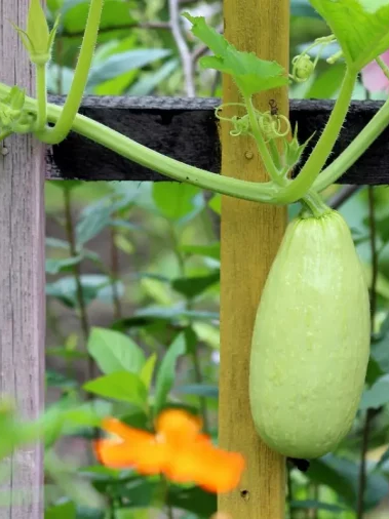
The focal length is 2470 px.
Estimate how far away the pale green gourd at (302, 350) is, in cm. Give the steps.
Edge pixels: (329, 209), (310, 459)
Actual size ≈ 16.9 cm
Apparent size = √((329 − 310)² + (459 − 209)²) = 251 px
Distance from the camera = focal length × actual size ÷ apparent size = 2470 × 16.9 ÷ 251 = 166.3 cm
